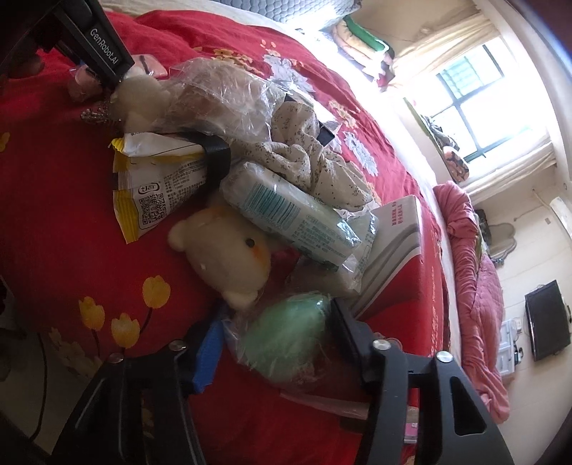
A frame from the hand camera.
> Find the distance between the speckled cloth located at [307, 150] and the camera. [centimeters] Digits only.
11.8
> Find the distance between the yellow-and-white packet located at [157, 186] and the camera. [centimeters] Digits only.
9.7
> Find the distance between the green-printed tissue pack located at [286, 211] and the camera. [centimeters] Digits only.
9.9
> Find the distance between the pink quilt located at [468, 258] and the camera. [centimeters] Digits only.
69.1
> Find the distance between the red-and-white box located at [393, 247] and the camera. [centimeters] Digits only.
14.1
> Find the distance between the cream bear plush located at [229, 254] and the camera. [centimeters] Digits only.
10.4
